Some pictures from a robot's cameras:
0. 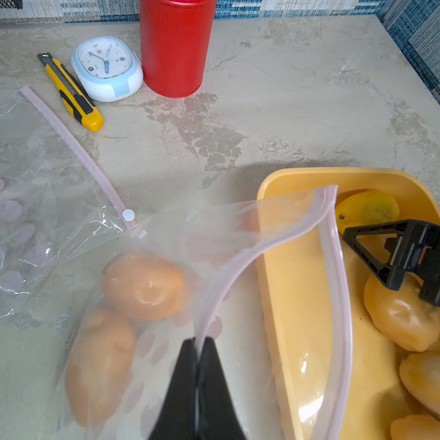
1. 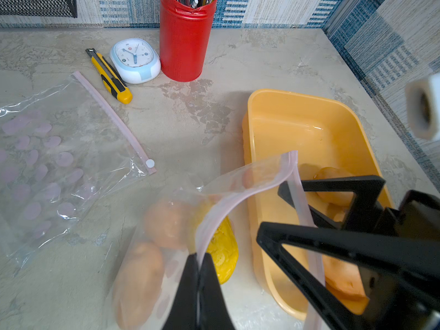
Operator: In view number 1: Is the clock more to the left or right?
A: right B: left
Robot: B
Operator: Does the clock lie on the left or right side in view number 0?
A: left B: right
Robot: A
